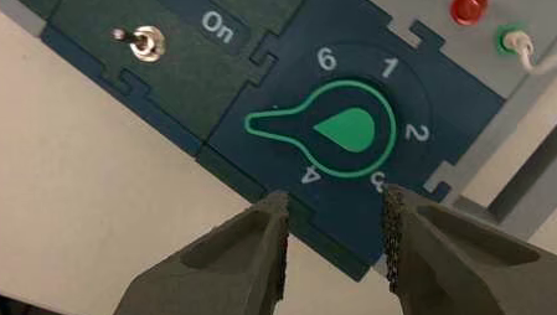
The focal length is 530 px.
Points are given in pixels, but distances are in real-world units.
The Euclidean distance from the spot at (369, 4) to the spot at (68, 222) measures 10.6 inches.
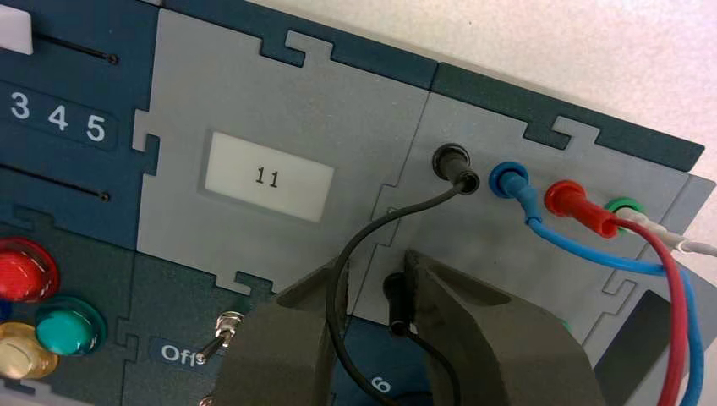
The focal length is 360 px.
The Euclidean distance from the small white display @ (268, 175) to the blue plug @ (510, 180) measures 3.6 inches.
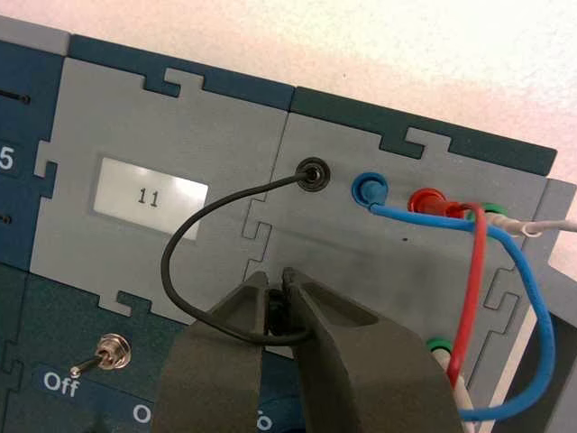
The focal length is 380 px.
The Euclidean distance from the round black socket @ (313, 174) to the blue plug @ (368, 188) measures 0.9 inches.
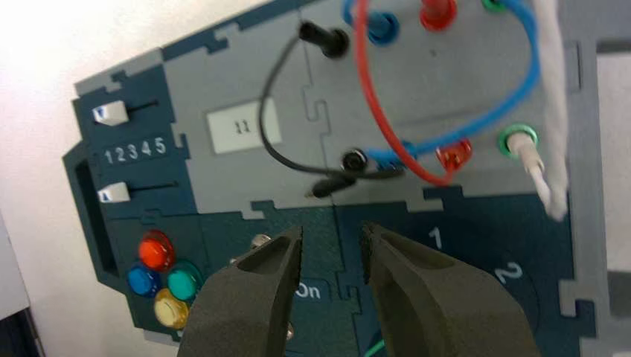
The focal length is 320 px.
The Euclidean distance from the spot at (584, 291) to the spot at (518, 259) measures 1.0 inches.
